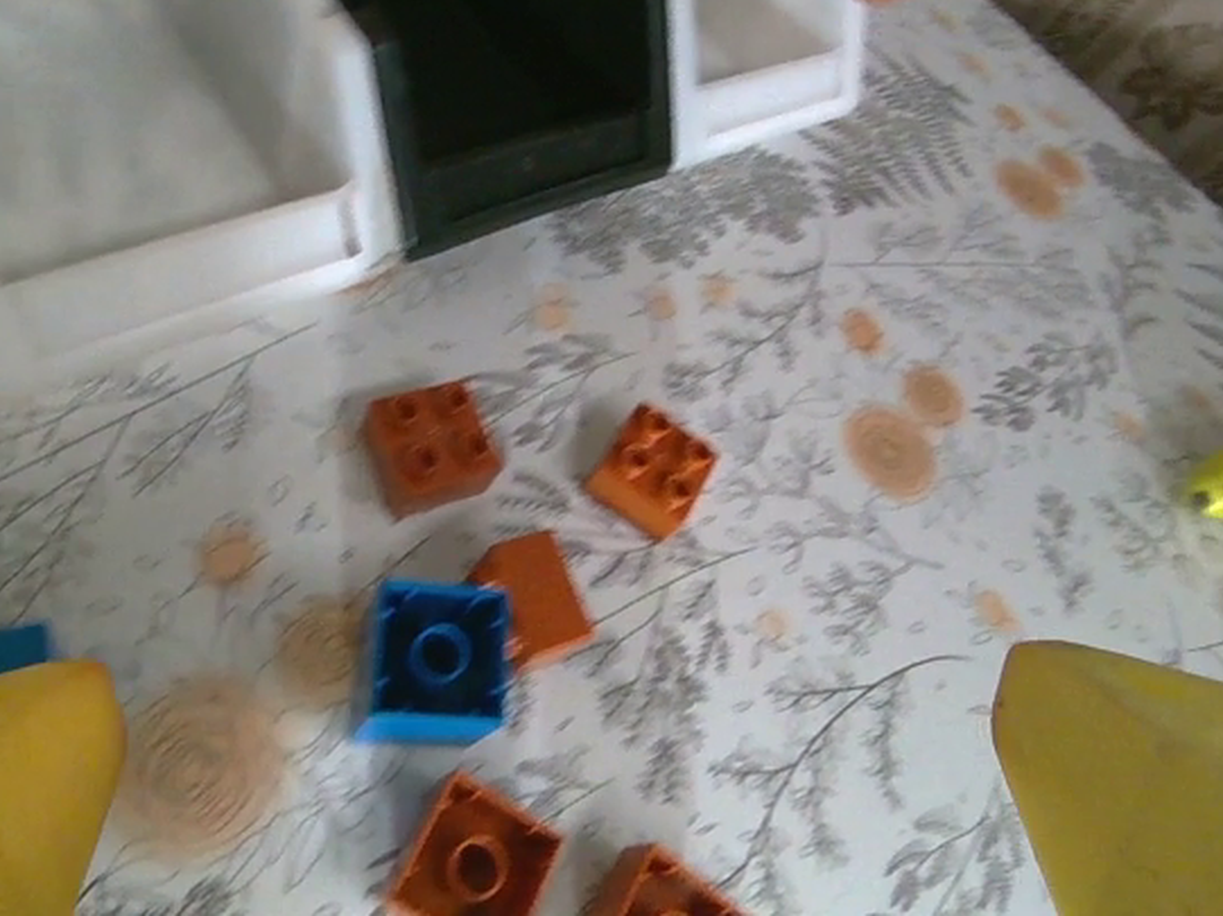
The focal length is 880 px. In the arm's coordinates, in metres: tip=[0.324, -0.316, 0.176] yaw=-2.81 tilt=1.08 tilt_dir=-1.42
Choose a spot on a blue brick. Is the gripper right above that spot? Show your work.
Blue brick: at (435, 659)
Where the gripper would land: (358, 857)
Error right in the image ≈ 0.009 m
Error up in the image ≈ 0.038 m
Image right, in the arm's axes = (cos(yaw), sin(yaw)) = (cos(-2.81), sin(-2.81)) = (-0.946, -0.326)
Image up, in the arm's axes = (-sin(yaw), cos(yaw)) = (0.326, -0.946)
Move = error right × image right + error up × image up = 0.009 × (-0.946, -0.326) + 0.038 × (0.326, -0.946) = (0.004, -0.039) m
Target = tip + move = (0.324, -0.316) + (0.004, -0.039) = (0.328, -0.355) m
Length of the move = √(0.004² + (-0.039)²) = 0.039 m
Lined up (within 0.02 m)? 0.039 ≥ 0.02, so no
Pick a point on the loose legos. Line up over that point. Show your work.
Loose legos: at (649, 471)
Where the gripper would land: (358, 857)
Error right in the image ≈ 0.076 m
Error up in the image ≈ 0.107 m
Image right, in the arm's axes = (cos(yaw), sin(yaw)) = (cos(-2.81), sin(-2.81)) = (-0.946, -0.326)
Image up, in the arm's axes = (-sin(yaw), cos(yaw)) = (0.326, -0.946)
Move = error right × image right + error up × image up = 0.076 × (-0.946, -0.326) + 0.107 × (0.326, -0.946) = (-0.037, -0.126) m
Target = tip + move = (0.324, -0.316) + (-0.037, -0.126) = (0.287, -0.442) m
Length of the move = √((-0.037)² + (-0.126)²) = 0.131 m
Lined up already (within 0.02 m)? 0.131 ≥ 0.02, so no
